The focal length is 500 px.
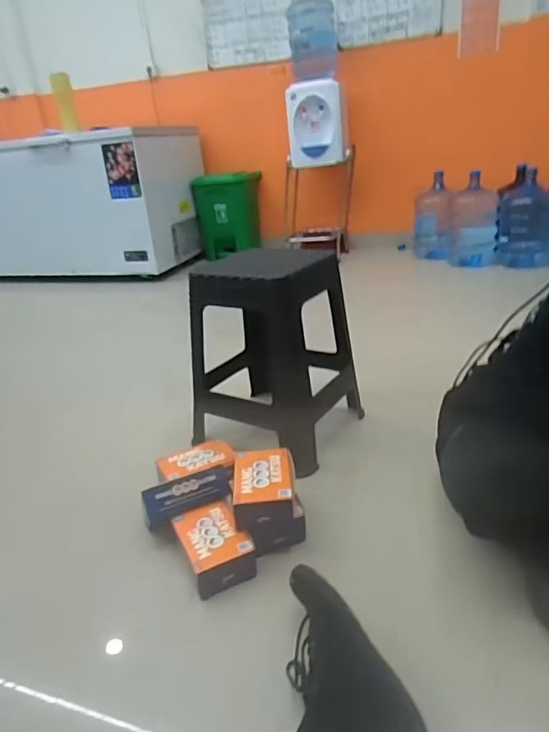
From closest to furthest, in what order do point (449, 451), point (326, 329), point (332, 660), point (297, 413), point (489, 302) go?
point (332, 660) < point (449, 451) < point (297, 413) < point (326, 329) < point (489, 302)

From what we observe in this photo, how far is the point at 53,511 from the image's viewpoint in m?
2.046

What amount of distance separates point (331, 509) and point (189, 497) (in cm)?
46.9

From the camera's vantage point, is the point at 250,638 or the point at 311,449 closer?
the point at 250,638

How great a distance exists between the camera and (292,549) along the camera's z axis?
100.9 cm

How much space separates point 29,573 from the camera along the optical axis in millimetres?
1963

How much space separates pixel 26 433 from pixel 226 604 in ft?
4.827

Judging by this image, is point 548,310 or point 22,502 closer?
point 548,310

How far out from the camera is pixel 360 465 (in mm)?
1413

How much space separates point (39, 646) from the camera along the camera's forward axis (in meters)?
1.891

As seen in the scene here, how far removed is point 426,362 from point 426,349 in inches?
2.11

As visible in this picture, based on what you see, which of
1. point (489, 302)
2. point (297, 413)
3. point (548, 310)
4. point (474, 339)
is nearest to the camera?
point (548, 310)

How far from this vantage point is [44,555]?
80.64 inches

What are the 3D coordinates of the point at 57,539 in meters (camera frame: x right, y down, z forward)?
(-0.866, 0.693, 2.006)

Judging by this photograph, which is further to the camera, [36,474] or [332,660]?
[36,474]

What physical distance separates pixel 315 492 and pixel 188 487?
46.3 centimetres

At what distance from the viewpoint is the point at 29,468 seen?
1.974 m

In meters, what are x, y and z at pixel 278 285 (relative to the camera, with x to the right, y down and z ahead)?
(0.008, -0.173, 1.087)

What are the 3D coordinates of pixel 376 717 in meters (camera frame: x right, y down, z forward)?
(0.129, 0.444, 0.636)

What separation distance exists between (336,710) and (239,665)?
1.082 ft

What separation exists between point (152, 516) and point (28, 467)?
1.206 meters

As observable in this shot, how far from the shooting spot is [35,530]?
6.462ft

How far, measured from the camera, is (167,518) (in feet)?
3.324
